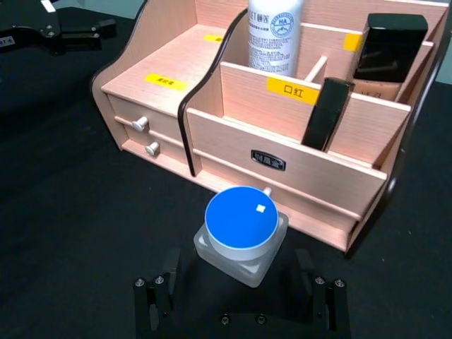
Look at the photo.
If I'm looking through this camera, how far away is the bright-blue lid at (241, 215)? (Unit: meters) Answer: 0.203 m
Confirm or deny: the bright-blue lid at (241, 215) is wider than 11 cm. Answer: no
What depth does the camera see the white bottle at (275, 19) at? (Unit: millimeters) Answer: 211 mm
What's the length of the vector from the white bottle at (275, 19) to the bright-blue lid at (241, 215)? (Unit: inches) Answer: 5.9 in
